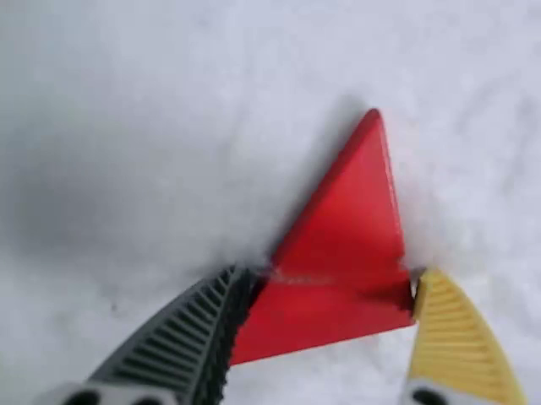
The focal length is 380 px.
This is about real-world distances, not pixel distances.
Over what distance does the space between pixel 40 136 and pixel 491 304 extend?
0.142m

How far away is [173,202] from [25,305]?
6.4cm

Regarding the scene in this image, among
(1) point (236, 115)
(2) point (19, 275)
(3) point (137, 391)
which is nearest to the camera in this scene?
(3) point (137, 391)

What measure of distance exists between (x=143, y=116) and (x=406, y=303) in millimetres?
93

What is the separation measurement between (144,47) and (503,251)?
0.114 meters

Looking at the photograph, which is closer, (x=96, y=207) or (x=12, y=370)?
(x=96, y=207)

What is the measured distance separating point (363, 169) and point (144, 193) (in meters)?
0.060

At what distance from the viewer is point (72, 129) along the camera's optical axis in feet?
0.320

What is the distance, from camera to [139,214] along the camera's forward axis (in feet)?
0.356

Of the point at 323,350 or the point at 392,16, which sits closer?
the point at 392,16

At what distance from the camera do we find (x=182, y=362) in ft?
0.278

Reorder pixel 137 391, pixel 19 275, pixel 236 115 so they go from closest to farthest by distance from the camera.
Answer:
pixel 137 391, pixel 236 115, pixel 19 275

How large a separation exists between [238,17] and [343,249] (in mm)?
67

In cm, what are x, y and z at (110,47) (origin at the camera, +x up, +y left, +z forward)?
(3.6, 3.7, 8.9)

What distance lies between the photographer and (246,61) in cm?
9.0

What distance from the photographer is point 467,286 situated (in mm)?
121

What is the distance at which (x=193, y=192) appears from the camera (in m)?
0.105

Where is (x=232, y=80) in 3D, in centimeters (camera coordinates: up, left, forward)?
(3.0, 0.9, 9.2)

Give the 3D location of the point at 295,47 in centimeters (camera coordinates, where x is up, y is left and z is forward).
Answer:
(3.6, -0.6, 8.9)

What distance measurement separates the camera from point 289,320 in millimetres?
122

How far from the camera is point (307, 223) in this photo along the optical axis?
4.24 inches

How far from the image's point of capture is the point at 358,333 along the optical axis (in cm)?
12.3

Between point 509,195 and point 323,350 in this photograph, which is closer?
point 509,195
